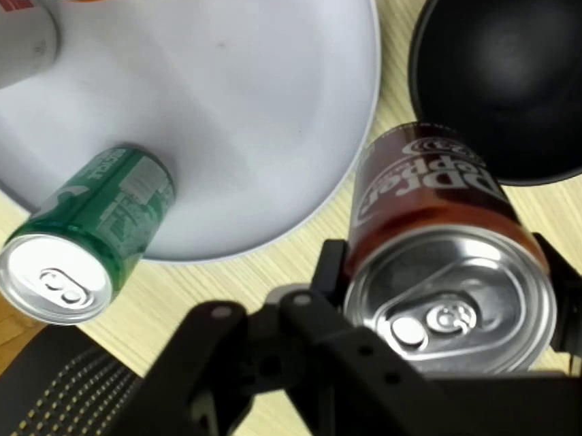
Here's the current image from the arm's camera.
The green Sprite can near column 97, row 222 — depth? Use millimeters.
253 mm
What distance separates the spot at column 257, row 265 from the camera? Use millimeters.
364 mm
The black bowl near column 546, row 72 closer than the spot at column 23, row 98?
yes
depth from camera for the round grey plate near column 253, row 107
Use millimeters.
302 mm
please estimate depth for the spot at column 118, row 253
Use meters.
0.254 m
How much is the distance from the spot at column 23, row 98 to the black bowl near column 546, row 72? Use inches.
12.1 in
